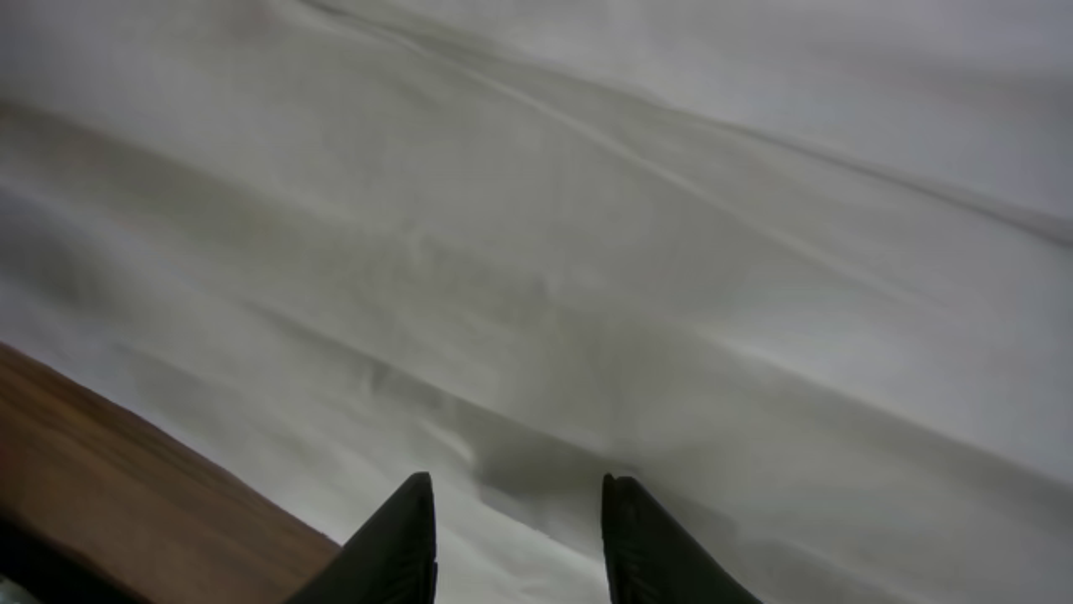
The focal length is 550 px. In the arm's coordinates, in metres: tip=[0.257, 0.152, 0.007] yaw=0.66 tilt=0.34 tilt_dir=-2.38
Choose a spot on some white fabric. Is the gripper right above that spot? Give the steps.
White fabric: pixel (520, 245)
Spot straight below the gripper: (557, 442)
Error right in the picture ≈ -0.009 m
Error up in the picture ≈ 0.040 m
Picture right, in the arm's axes = (cos(yaw), sin(yaw)) = (cos(0.66), sin(0.66)) = (0.790, 0.613)
Picture up, in the arm's axes = (-sin(yaw), cos(yaw)) = (-0.613, 0.790)
Move = error right × picture right + error up × picture up = -0.009 × (0.790, 0.613) + 0.040 × (-0.613, 0.790) = (-0.032, 0.026) m
Goal = tip + move = (0.257, 0.152) + (-0.032, 0.026) = (0.225, 0.178) m
Distance to move = √((-0.032)² + 0.026²) = 0.041 m
Lined up (within 0.02 m)? 0.041 ≥ 0.02, so no
